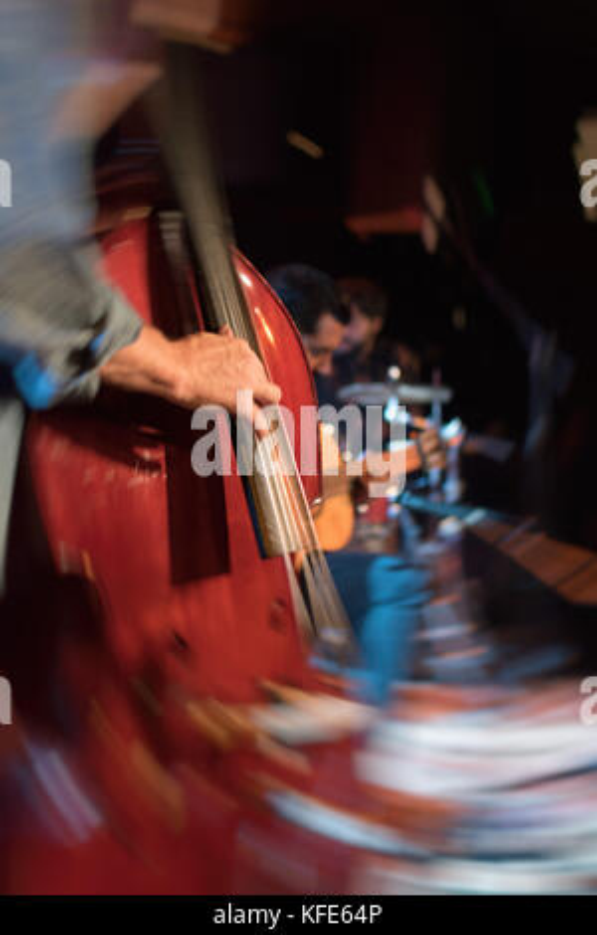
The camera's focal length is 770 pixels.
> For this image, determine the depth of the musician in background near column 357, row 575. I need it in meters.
1.96 m
